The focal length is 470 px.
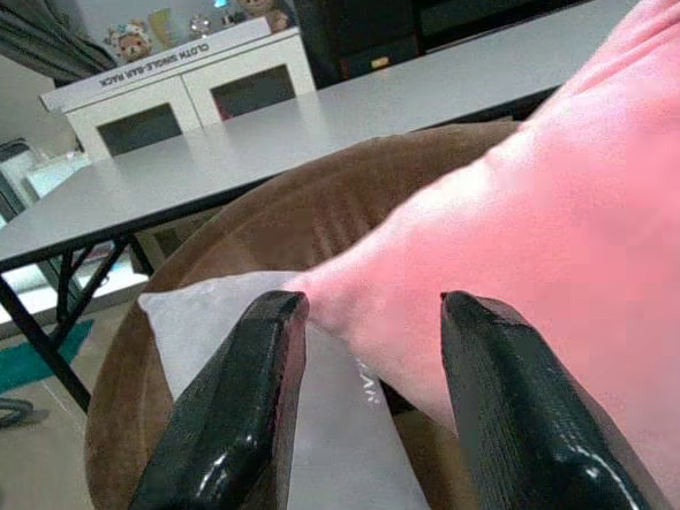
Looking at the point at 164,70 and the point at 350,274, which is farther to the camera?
the point at 164,70

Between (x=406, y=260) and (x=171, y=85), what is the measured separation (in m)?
1.25

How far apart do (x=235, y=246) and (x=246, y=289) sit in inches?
5.47

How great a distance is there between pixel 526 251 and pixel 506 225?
1.6cm

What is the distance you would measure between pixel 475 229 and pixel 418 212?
31 mm

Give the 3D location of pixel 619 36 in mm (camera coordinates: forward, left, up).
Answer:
(241, -143, 112)

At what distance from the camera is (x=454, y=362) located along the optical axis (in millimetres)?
92

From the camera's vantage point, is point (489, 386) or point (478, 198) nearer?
point (489, 386)

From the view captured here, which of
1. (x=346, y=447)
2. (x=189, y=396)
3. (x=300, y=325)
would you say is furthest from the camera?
(x=346, y=447)

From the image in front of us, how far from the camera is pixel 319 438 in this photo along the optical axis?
0.43 m

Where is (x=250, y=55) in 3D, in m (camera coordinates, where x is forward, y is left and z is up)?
(1.273, 0.241, 0.539)

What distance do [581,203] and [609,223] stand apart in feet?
0.05

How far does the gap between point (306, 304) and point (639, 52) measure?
0.22m

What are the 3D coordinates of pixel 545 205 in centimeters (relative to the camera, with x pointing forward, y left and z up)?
(22.5, -9.8, 2.4)

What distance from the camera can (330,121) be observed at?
0.95m

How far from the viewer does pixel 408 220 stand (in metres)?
0.25

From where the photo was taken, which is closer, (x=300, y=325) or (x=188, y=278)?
(x=300, y=325)

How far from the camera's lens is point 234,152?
3.156 feet

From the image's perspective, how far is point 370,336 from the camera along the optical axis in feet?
0.84

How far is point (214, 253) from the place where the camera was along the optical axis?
2.094 feet

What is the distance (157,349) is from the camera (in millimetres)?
526

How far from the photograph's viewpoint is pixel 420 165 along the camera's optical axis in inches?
25.96

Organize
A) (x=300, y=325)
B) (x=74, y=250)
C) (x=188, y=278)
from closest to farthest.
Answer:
(x=300, y=325) → (x=188, y=278) → (x=74, y=250)
